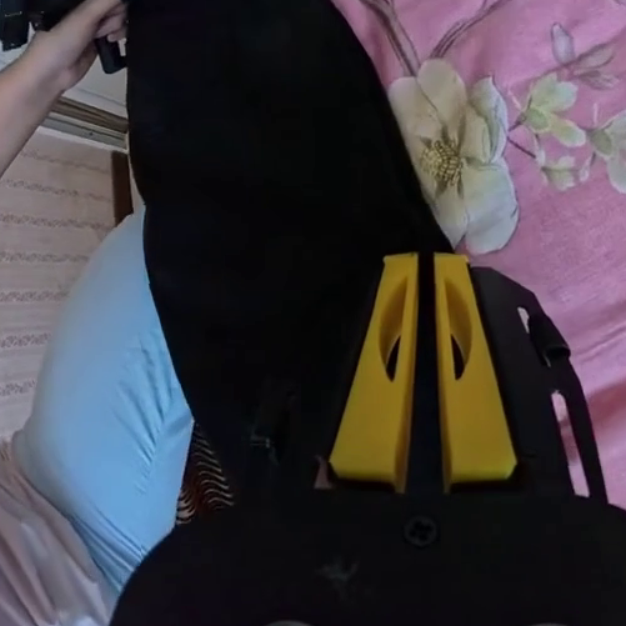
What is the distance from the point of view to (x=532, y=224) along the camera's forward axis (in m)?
0.125

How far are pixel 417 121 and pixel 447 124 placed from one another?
1.6 centimetres

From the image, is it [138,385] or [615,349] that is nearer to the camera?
[615,349]

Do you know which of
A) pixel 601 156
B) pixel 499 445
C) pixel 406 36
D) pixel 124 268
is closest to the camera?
pixel 499 445

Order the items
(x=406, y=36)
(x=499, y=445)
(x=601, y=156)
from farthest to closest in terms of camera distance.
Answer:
(x=406, y=36), (x=601, y=156), (x=499, y=445)

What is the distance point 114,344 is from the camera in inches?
13.08

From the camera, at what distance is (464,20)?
0.407ft

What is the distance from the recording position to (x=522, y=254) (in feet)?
0.427

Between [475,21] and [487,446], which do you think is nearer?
[487,446]

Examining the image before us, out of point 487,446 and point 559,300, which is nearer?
point 487,446

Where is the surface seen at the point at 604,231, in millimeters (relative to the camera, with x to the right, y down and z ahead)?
(120, -31, 108)

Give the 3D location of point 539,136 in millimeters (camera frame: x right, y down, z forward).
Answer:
(95, -76, 116)

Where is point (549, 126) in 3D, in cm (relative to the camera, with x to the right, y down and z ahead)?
(10.0, -8.1, 11.3)

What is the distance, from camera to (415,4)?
137mm

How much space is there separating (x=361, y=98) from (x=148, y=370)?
1.052ft

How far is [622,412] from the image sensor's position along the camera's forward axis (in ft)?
0.376

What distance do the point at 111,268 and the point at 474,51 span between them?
0.359 metres

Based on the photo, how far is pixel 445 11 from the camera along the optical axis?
12.9cm

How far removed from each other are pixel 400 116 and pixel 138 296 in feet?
0.943

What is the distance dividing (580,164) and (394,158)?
0.089 meters

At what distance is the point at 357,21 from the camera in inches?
6.38

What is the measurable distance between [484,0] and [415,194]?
0.113 m

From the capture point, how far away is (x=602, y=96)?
9.6cm
